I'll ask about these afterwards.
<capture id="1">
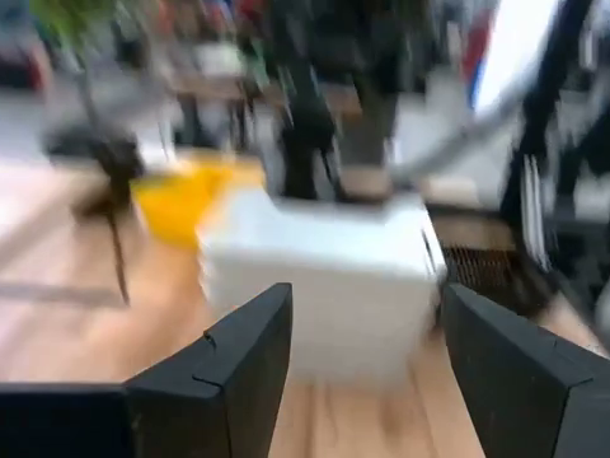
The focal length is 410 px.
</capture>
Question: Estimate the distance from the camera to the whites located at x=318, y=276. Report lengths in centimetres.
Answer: 31.4 centimetres

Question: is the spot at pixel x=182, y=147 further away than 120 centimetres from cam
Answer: yes

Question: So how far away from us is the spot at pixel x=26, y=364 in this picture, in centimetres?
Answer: 37.0 centimetres

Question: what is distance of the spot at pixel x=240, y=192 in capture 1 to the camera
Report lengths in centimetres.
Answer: 42.9 centimetres

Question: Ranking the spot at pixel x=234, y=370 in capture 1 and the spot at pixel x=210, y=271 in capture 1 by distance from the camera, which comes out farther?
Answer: the spot at pixel x=210, y=271 in capture 1

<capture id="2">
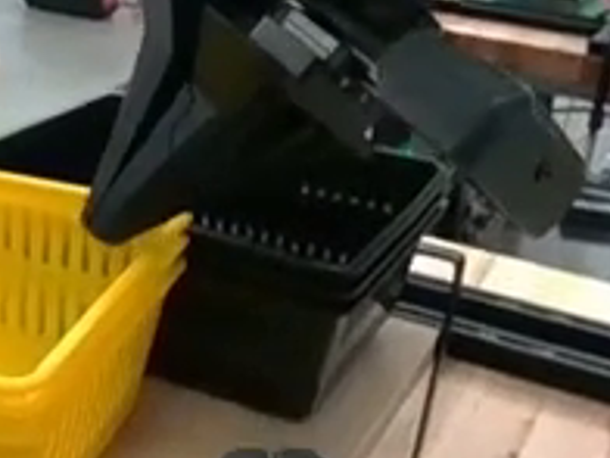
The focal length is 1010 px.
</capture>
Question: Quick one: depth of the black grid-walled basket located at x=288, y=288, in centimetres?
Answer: 31.5 centimetres

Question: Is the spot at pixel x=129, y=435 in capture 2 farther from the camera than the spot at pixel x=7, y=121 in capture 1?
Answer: no

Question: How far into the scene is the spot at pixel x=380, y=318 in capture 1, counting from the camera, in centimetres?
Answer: 32.7 centimetres

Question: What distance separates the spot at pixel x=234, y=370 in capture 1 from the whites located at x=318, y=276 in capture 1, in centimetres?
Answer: 25.3 centimetres

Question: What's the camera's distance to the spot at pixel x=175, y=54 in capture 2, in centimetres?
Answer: 26.1 centimetres

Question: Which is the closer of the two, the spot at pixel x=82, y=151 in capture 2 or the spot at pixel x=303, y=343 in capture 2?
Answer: the spot at pixel x=303, y=343 in capture 2

